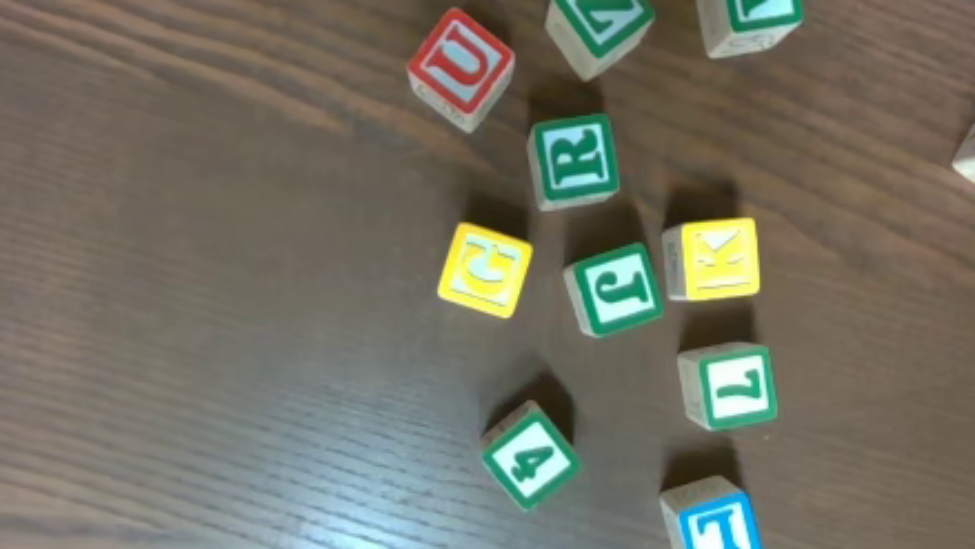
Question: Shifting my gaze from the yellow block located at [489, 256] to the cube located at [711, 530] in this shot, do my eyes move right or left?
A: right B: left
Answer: A

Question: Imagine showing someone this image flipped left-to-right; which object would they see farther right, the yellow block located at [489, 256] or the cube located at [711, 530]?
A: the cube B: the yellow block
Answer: B

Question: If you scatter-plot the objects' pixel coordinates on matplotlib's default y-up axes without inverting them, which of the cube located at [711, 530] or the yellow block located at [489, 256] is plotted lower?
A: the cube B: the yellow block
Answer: B

